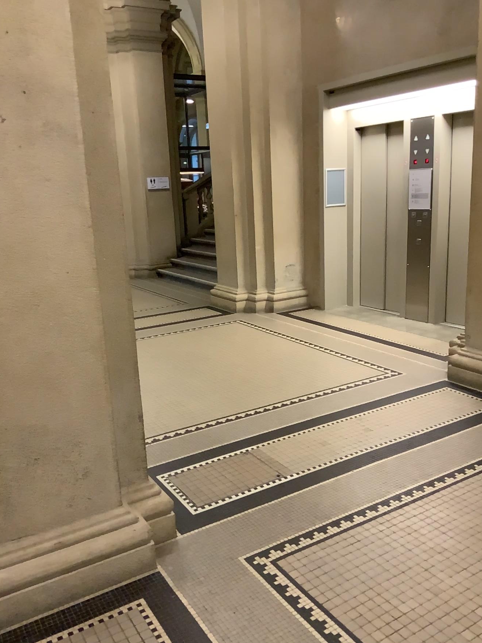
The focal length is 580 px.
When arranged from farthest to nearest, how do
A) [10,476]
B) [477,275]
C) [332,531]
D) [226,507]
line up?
[477,275], [226,507], [332,531], [10,476]

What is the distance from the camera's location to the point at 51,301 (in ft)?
7.17

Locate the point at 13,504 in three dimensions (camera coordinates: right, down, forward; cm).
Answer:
(-88, 70, 225)

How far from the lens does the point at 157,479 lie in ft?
10.7

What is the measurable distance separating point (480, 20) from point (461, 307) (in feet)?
7.21

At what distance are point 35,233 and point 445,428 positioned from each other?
2.79 meters

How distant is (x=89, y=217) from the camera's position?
7.43 ft

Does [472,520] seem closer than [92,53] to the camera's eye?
No

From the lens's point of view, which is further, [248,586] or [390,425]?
[390,425]

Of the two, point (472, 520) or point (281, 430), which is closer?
point (472, 520)

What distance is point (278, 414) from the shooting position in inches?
163

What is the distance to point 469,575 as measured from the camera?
7.71 ft

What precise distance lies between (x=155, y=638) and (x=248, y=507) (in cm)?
93

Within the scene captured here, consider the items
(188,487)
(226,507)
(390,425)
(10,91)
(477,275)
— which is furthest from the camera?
(477,275)

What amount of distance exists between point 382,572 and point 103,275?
1.66 meters

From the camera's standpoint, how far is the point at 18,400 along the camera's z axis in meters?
2.18

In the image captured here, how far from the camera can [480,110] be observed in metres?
4.13

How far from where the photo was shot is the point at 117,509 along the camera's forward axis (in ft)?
8.16

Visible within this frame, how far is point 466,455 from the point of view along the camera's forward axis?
334cm

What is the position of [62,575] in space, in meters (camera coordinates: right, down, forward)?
(-0.71, 1.00, 2.31)

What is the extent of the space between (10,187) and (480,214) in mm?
3370

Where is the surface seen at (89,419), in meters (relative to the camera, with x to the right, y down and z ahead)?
(-0.61, 0.40, 2.35)

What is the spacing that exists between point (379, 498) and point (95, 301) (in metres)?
1.75
